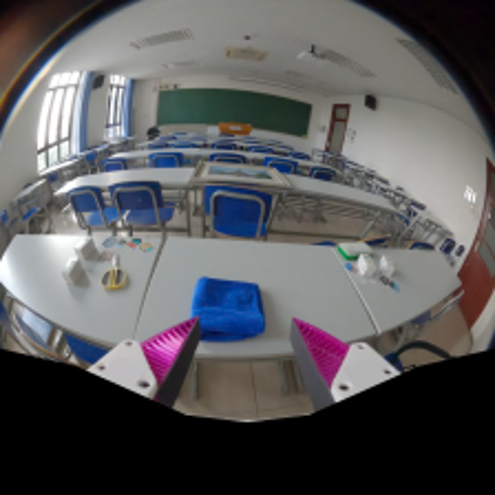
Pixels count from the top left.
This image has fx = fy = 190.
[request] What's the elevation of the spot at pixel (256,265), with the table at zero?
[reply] 0.000 meters.
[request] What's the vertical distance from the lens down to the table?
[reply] 0.380 meters.
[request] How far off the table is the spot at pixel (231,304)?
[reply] 0.030 meters.
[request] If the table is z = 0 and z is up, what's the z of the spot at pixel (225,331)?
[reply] 0.030 meters.
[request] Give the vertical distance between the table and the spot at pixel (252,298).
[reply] 0.026 meters.
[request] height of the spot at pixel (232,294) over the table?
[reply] 0.028 meters.
